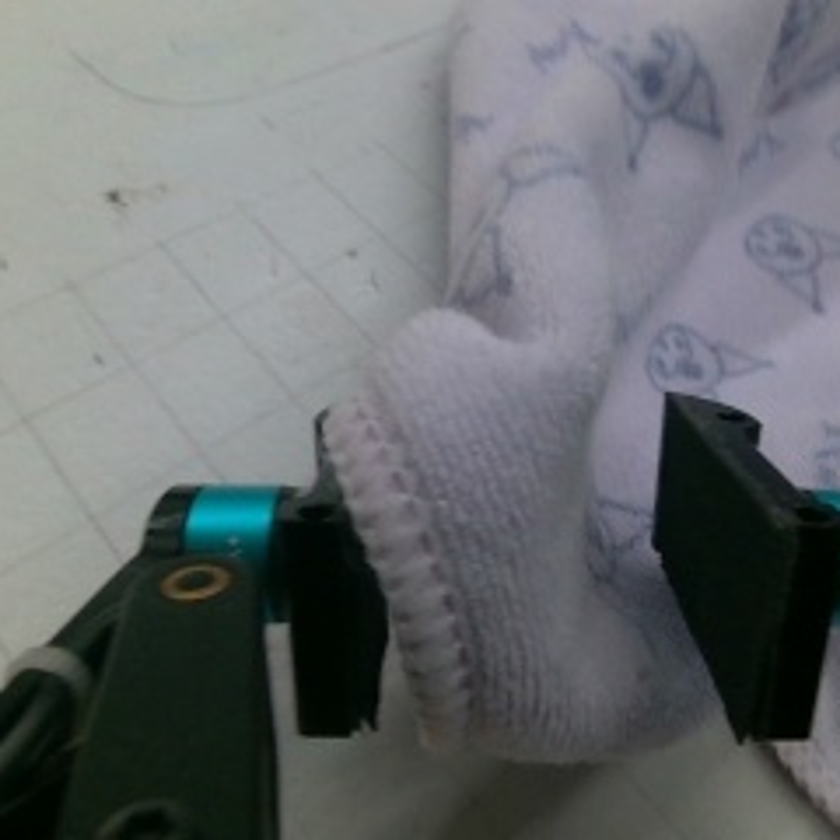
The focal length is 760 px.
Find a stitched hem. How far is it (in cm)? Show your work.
Location: (390, 512)
Edge pixels: (350, 401), (464, 743)
Size in pixels = √((464 − 350)² + (743 − 401)²) = 360 px
True size ≈ 3.9 cm
Distance from the camera = focal length × true size ÷ size in pixels = 760 × 3.9 ÷ 360 = 8.2 cm
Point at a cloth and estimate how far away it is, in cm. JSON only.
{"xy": [824, 211], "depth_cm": 18.6}
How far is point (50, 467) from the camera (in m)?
0.127
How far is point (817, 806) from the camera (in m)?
0.100
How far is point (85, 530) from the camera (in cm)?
12.2
